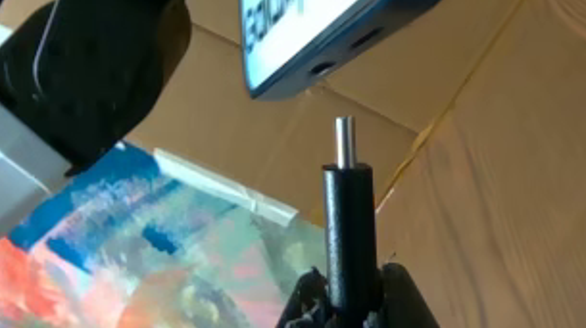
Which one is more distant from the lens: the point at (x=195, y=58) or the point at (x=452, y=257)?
the point at (x=195, y=58)
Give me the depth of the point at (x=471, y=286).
roughly 61.2 cm
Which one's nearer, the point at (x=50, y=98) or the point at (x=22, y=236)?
the point at (x=50, y=98)
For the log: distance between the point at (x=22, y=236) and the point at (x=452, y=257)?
roughly 73.9 cm
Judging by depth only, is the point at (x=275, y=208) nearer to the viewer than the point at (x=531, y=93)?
no
